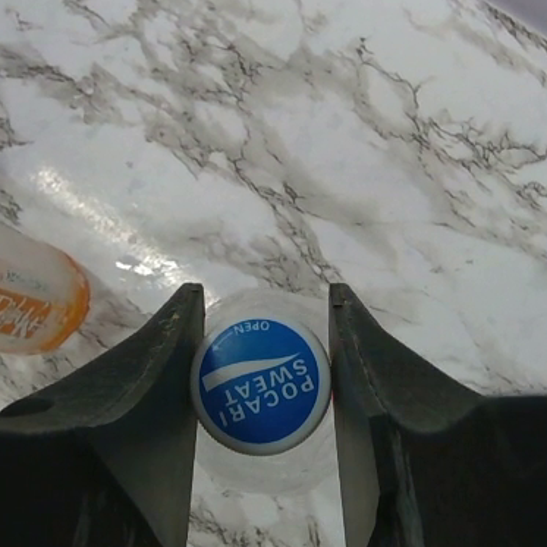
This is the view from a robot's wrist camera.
**i need the depth for the blue bottle cap**
around 11.7 centimeters

**Please work out how wide the blue bottle cap is.**
around 2.8 centimeters

